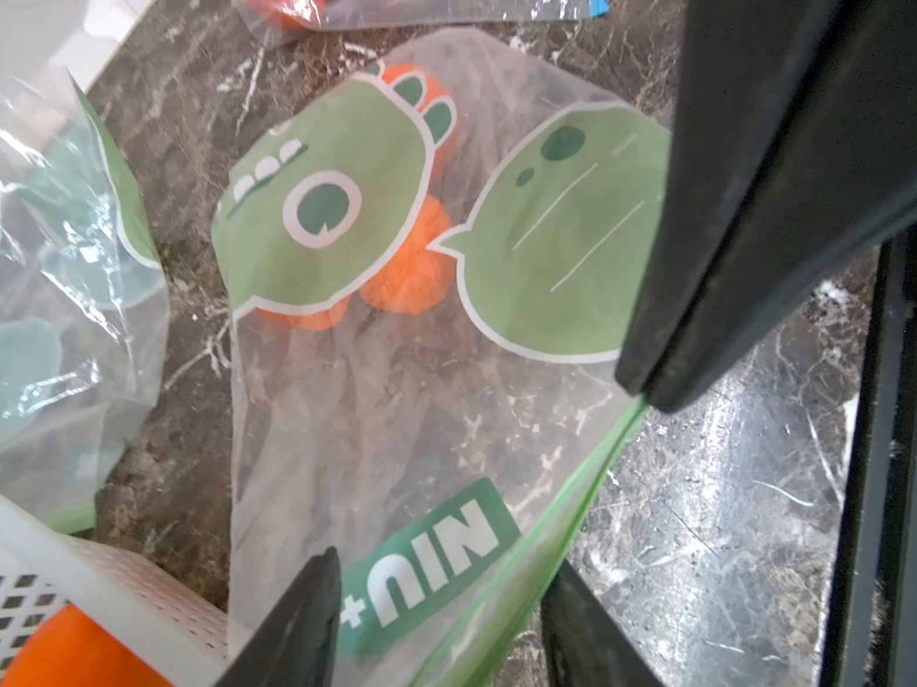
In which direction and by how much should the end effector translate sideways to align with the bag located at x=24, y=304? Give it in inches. 10.4 left
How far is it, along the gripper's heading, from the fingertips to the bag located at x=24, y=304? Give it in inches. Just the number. 6.9
